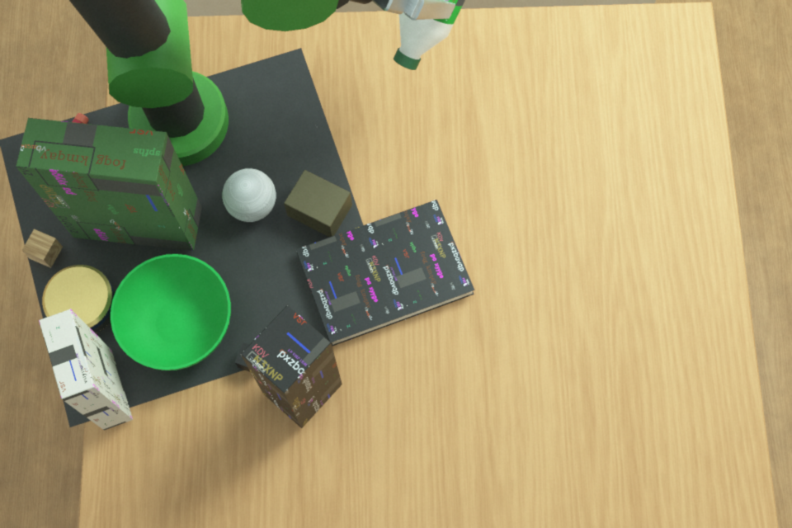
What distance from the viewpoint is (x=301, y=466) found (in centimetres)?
137.7

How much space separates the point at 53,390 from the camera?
7.237ft

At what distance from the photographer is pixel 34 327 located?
224.7 centimetres

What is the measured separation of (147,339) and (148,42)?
0.370m

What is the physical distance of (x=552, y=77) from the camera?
153.8cm

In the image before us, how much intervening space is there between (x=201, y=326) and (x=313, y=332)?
0.838ft

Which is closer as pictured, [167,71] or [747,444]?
[167,71]

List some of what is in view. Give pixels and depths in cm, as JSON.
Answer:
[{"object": "can", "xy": [80, 295], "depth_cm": 141.3}, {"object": "box", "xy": [294, 365], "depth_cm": 121.4}]

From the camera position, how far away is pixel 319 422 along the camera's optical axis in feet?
4.572

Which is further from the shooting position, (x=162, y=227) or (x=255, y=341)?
(x=162, y=227)

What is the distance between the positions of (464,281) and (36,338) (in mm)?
1130

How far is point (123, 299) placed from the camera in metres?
1.409

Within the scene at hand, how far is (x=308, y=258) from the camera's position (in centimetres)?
144.1

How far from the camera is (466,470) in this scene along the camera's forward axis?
1.372m

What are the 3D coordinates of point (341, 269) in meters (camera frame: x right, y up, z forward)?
(-0.067, -0.007, 1.436)

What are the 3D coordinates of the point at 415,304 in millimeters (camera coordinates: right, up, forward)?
(24, -49, 1420)

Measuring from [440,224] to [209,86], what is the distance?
1.157ft

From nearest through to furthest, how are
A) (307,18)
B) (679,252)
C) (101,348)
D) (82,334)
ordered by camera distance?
(307,18) → (82,334) → (101,348) → (679,252)
